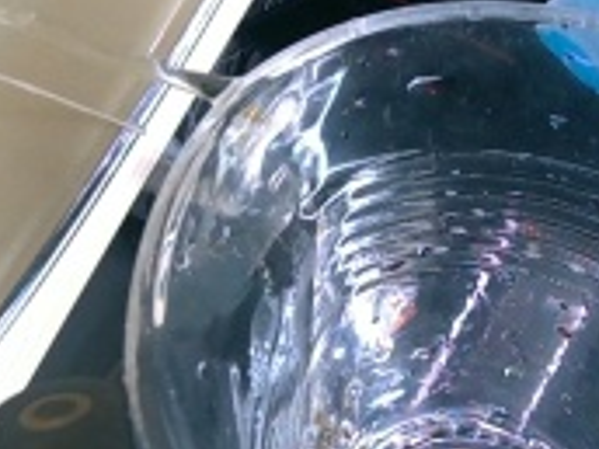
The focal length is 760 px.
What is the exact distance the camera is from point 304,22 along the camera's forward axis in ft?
6.237

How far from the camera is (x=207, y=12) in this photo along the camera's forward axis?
0.379ft

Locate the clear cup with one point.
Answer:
(538,332)

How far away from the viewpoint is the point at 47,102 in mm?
112

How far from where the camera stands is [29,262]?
11.0cm

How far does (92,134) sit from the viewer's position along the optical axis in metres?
0.113

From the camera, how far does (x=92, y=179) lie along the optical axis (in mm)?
112
